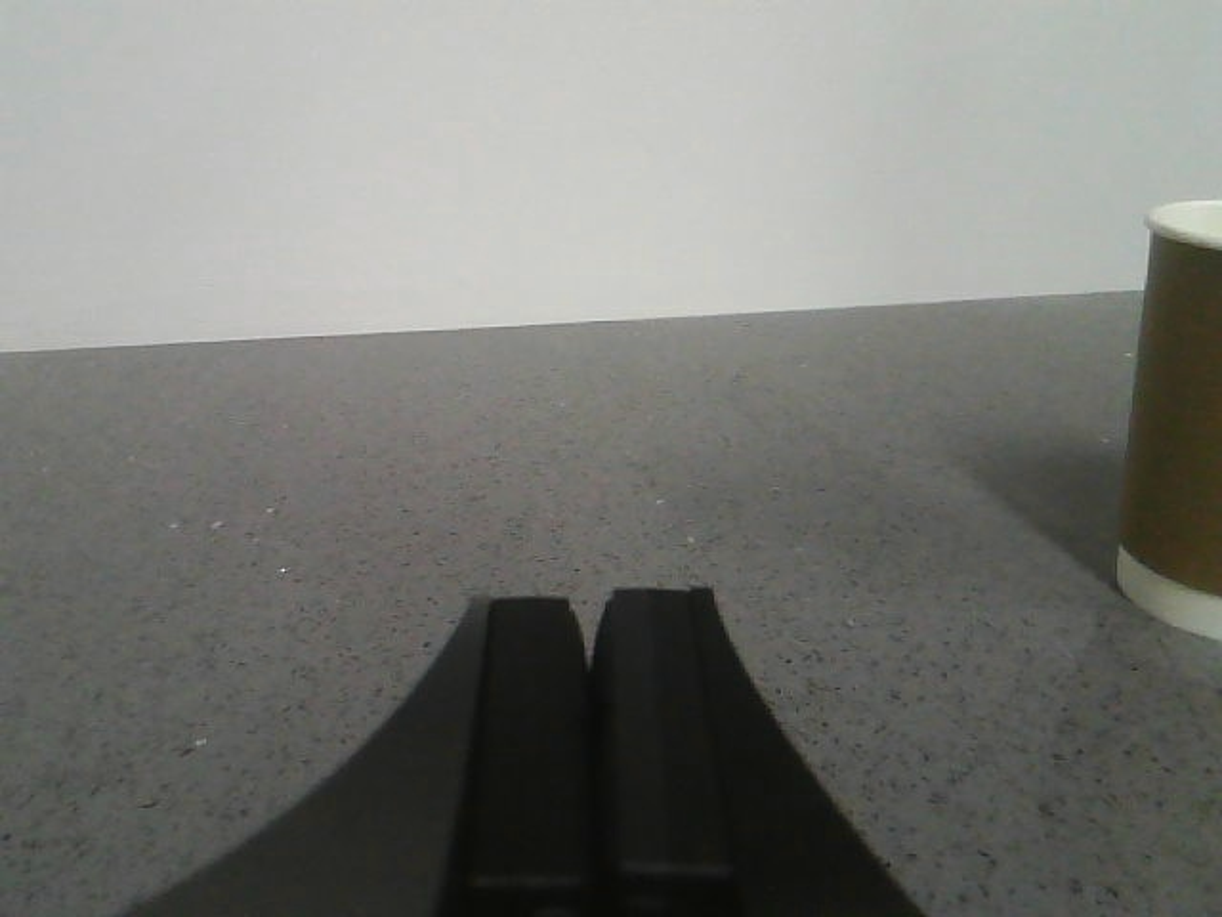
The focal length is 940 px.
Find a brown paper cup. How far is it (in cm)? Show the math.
Position in the image: (1175, 423)
Edge pixels: (1168, 205), (1168, 623)
Span in the image = 623 - 205 = 418 px
True span ≈ 14.1 cm
Distance = focal length × true span / span in the image = 940 × 14.1 / 418 = 31.7 cm
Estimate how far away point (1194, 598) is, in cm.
31.3
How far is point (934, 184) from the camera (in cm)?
66.3
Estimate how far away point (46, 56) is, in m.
0.550
